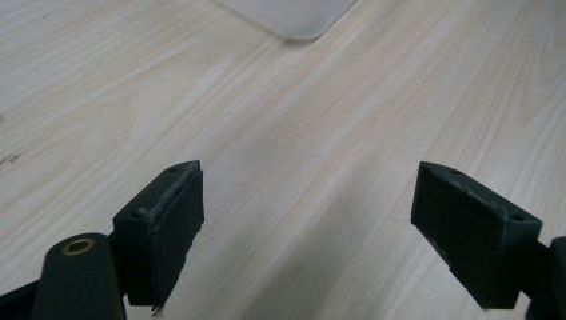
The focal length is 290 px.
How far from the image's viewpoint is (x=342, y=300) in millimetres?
123

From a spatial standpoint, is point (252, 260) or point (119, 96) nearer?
point (252, 260)

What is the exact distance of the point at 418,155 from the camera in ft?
0.519

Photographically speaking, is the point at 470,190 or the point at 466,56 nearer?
the point at 470,190

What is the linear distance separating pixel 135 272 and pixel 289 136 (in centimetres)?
10.6

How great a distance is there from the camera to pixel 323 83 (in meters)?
0.176

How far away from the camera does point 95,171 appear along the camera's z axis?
5.57 inches

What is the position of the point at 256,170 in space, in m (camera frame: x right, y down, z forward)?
(-0.013, 0.005, 0.148)

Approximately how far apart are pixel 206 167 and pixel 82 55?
0.109 meters

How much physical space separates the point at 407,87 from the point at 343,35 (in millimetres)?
56

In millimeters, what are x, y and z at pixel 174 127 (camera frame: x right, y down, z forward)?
(-59, -18, 156)

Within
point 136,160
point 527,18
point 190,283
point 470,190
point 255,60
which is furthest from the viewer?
point 527,18

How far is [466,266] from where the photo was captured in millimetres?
62

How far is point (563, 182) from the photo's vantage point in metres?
0.157

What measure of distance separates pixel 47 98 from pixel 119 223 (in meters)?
0.140

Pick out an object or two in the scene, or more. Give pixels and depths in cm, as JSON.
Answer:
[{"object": "tray", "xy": [294, 16], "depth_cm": 19.8}]

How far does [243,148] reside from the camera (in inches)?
6.02

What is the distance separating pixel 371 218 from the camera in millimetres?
141
